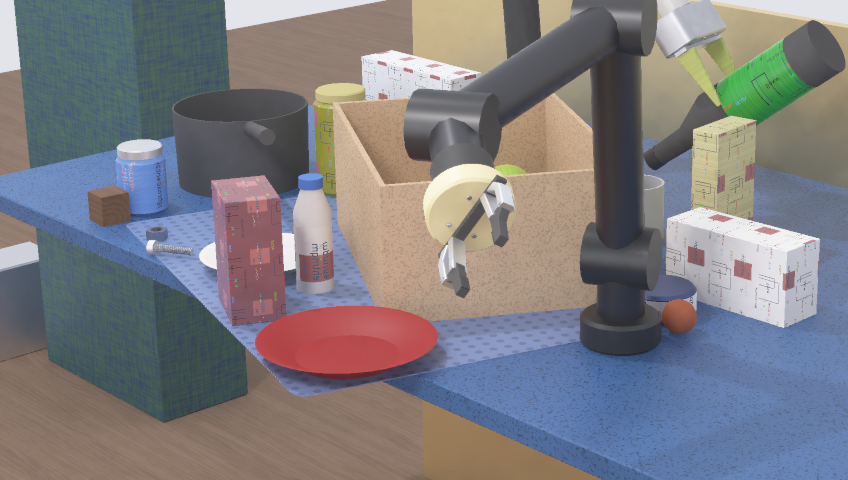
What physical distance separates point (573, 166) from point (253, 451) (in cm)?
149.7

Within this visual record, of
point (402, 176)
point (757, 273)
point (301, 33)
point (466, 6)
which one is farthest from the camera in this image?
point (301, 33)

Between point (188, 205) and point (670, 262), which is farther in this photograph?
point (188, 205)

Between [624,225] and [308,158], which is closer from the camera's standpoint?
[624,225]

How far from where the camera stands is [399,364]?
195.0cm

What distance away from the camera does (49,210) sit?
2588 millimetres

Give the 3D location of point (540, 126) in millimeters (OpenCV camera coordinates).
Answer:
(161, -157, 2503)

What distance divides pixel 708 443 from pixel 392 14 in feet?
20.030

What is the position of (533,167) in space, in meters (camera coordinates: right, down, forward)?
(0.152, -0.101, 2.519)

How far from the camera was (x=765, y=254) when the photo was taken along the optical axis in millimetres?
2085

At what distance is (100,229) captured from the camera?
98.41 inches

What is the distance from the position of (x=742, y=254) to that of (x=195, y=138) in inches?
34.38

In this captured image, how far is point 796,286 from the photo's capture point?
2.089 meters

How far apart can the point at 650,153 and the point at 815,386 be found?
610 mm

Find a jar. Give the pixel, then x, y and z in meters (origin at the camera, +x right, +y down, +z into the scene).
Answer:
(143, 176), at (-0.391, -0.088, 2.525)

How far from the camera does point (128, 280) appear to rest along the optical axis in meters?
3.774

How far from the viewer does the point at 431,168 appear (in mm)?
1684

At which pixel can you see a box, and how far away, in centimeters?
(745,265), 211.1 centimeters

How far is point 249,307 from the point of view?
213.3 cm
